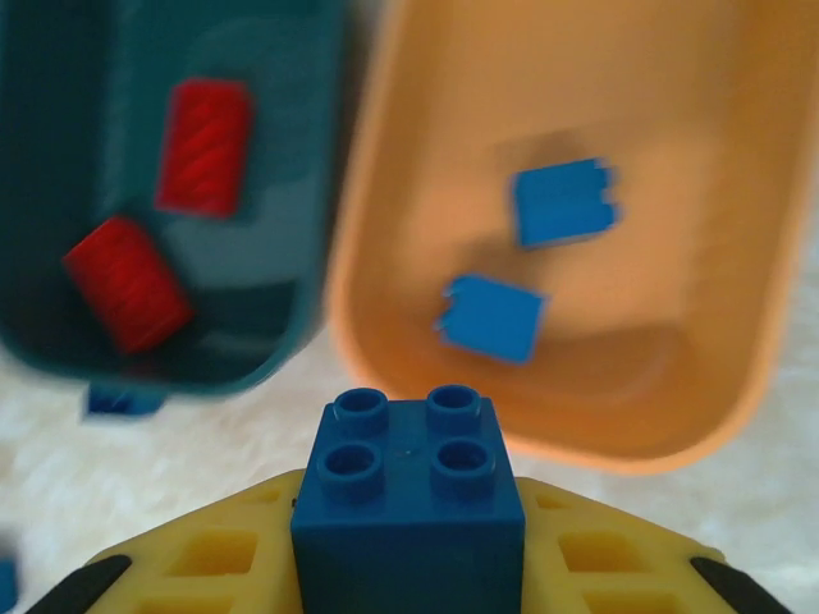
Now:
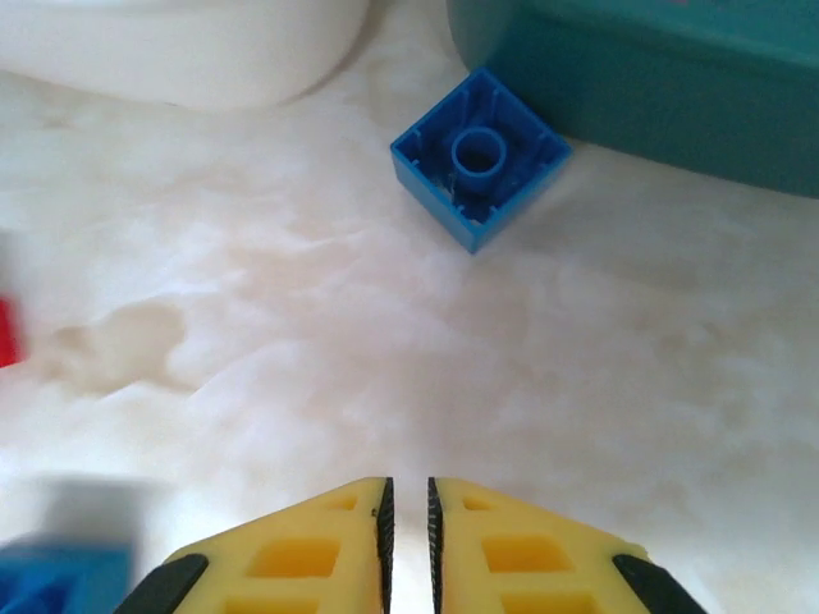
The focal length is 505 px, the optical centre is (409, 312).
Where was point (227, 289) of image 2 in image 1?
[29, 429]
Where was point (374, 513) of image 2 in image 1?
on the gripper
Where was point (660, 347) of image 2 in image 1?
[220, 424]
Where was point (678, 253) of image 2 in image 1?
hidden
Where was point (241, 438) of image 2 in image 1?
[50, 498]
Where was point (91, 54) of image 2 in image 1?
out of view
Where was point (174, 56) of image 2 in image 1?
out of view
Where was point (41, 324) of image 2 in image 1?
out of view
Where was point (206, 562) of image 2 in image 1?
on the gripper
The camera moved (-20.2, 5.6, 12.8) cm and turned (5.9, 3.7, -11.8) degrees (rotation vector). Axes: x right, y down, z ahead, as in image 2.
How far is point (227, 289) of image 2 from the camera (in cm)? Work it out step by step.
In image 1: (29, 429)
Lens distortion: small
Without the rotation = (29, 429) rotated by (-5.9, -3.7, 11.8) degrees = (-57, 402)
Disparity in x = -57 - 227 = -284 px
Pixels from centre = -57 - 409 = -466 px
Depth = (focal length · move right - pixels from centre · move ahead) / disparity = (505 · (-20.2) - (-466) · 12.8) / (-284) = (-10201 - (-5964.8)) / (-284) = -4236.2 / (-284) = 14.9 cm
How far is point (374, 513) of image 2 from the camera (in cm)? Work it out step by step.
In image 1: it moves with the camera, so can't triangulate
Depth by eye ≈ 7.4 cm
